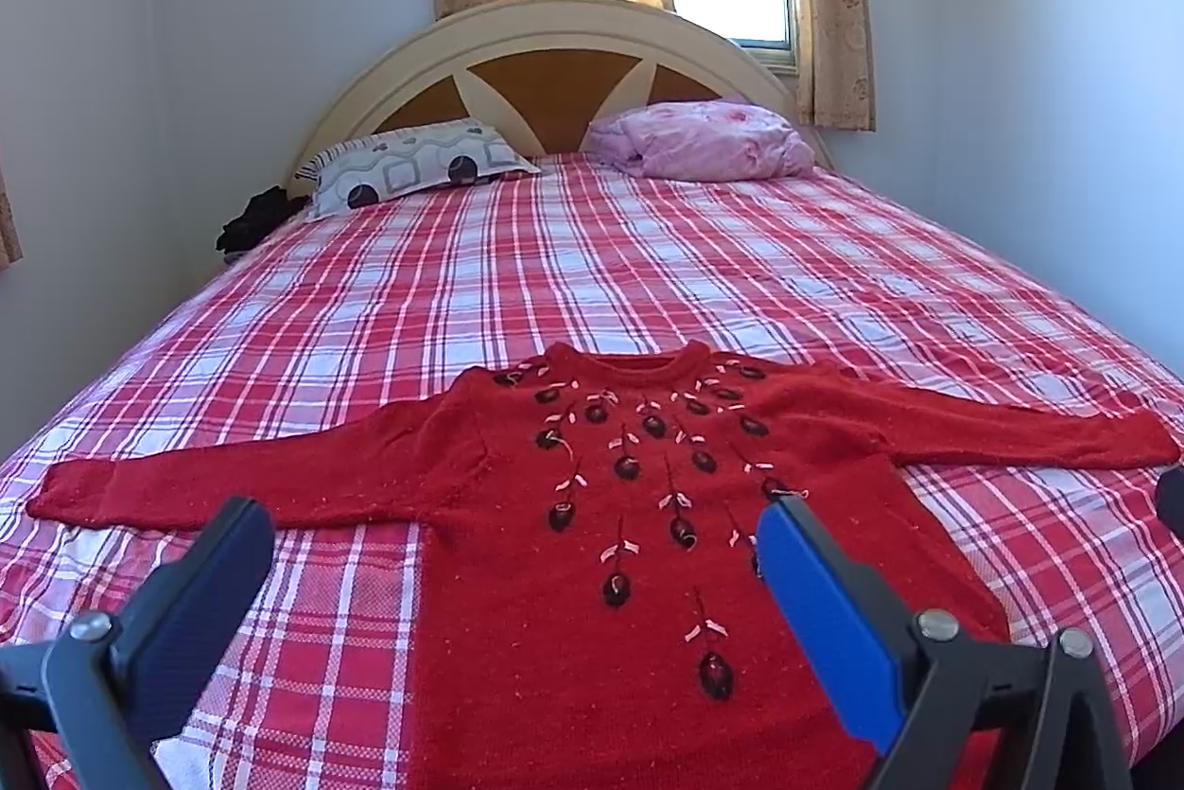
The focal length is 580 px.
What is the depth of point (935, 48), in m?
1.623
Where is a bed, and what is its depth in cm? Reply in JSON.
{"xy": [719, 279], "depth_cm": 80.3}
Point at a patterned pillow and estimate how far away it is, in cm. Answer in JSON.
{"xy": [416, 166], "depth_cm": 143.8}
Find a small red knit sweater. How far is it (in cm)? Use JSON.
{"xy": [605, 639], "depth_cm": 29.8}
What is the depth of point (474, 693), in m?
0.271
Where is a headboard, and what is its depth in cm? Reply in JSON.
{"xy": [548, 71], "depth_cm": 174.2}
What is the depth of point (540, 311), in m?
0.723
